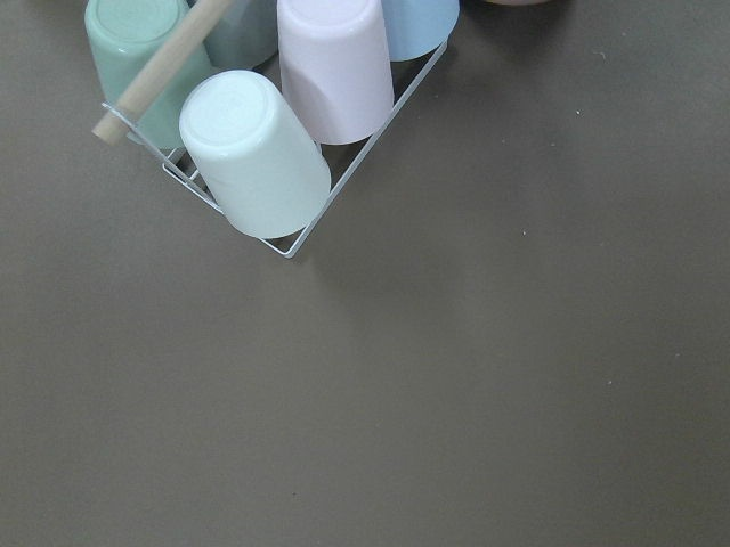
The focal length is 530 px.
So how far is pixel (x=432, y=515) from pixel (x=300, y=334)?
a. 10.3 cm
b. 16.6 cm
b.

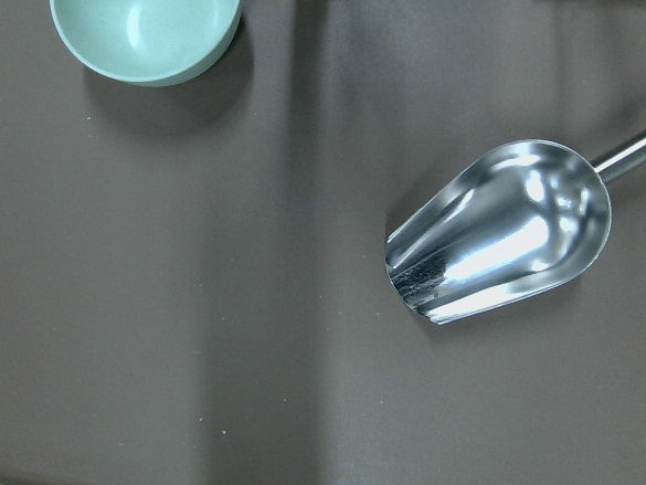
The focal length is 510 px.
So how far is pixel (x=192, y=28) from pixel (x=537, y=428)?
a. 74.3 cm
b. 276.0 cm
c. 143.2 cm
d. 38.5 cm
d.

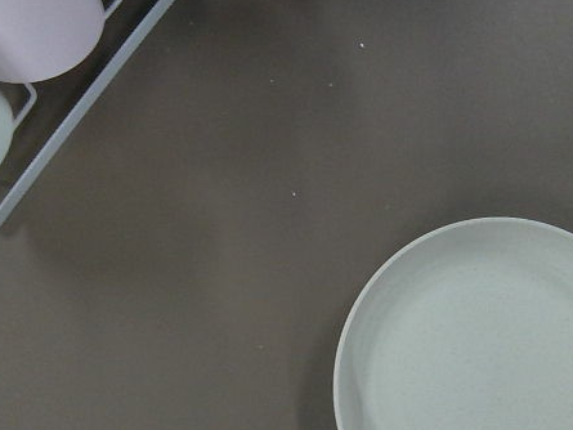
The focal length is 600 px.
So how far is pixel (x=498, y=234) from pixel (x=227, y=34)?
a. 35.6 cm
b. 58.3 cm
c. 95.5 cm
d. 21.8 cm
d.

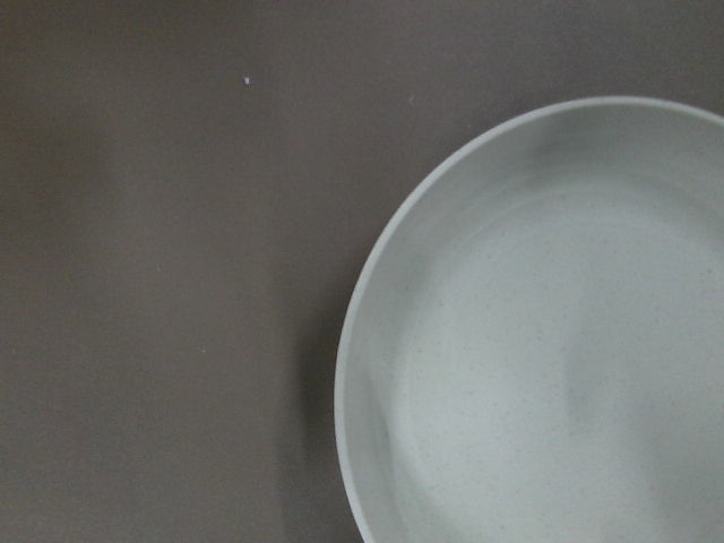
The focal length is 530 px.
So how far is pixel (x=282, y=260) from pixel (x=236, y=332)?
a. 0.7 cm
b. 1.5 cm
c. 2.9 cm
c.

